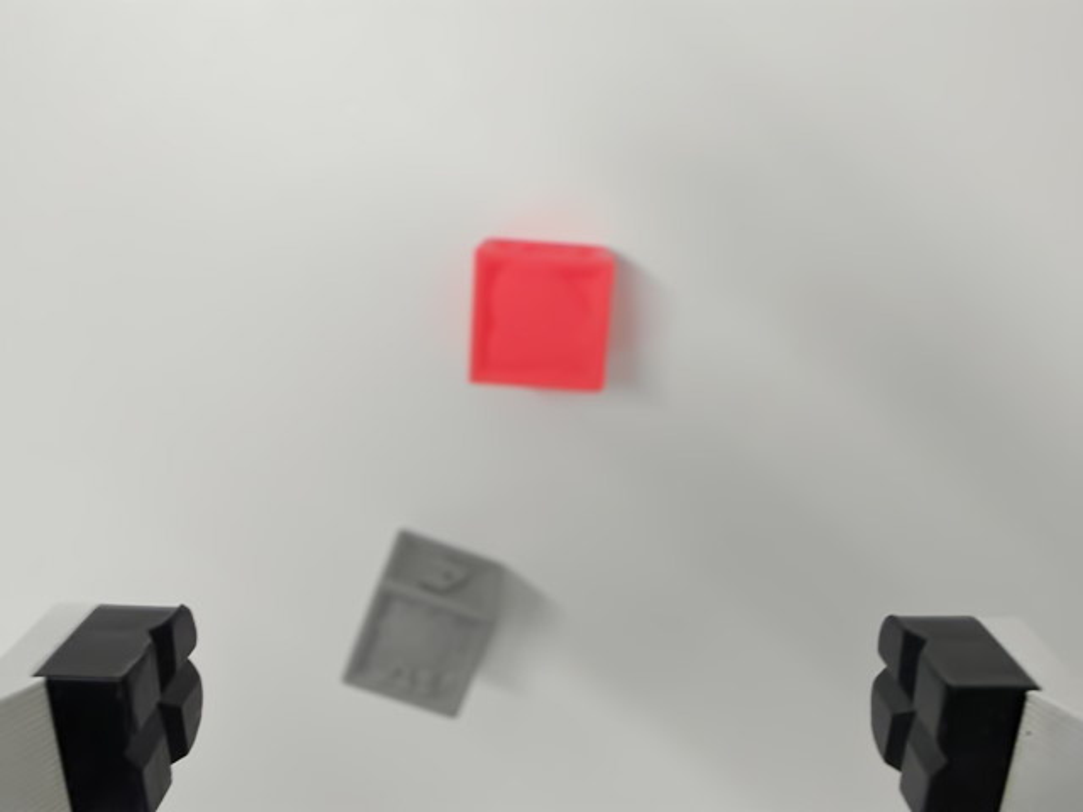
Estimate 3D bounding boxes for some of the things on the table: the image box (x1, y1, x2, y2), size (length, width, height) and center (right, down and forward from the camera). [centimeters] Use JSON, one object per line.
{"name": "gray block", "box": [345, 531, 503, 716], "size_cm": [5.5, 5.3, 5.3], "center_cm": [-5.2, 9.8, 40.0]}

